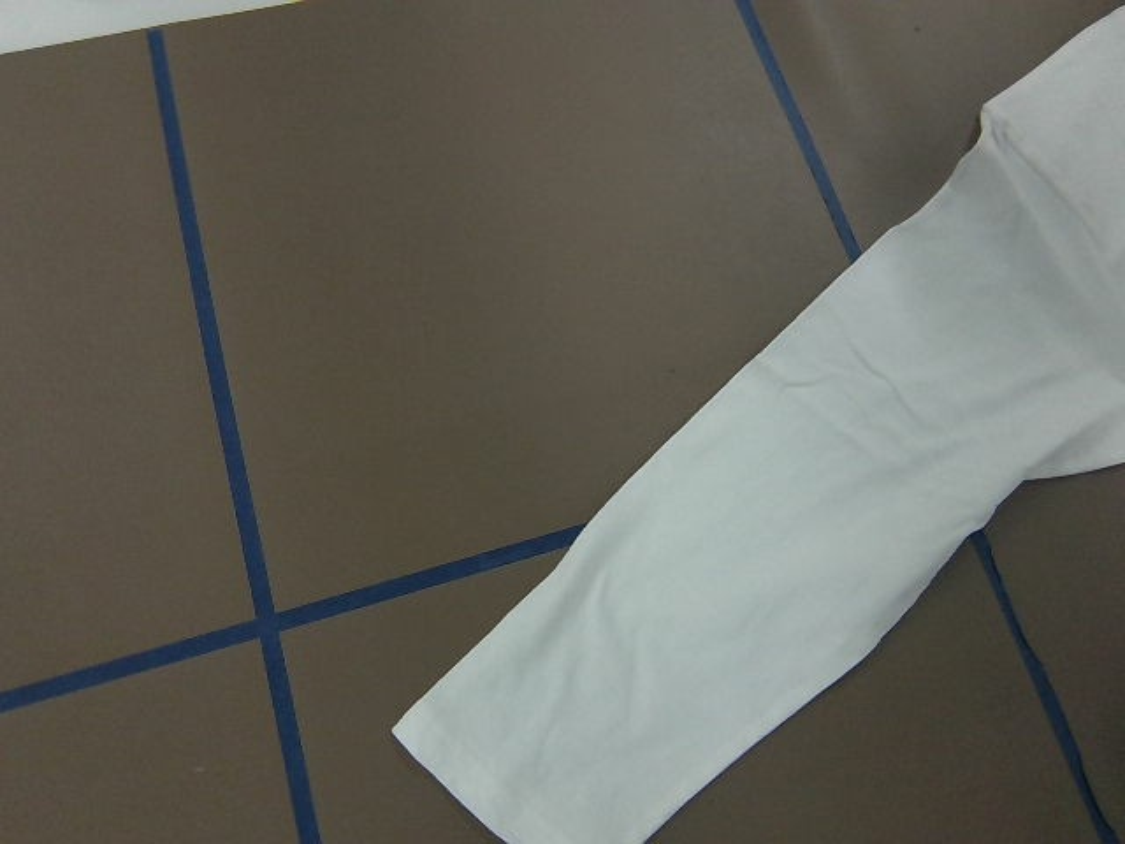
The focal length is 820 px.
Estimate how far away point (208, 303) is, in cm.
48.4
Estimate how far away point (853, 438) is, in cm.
49.1
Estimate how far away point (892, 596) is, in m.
0.46
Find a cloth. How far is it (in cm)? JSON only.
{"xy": [951, 373], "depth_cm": 51.0}
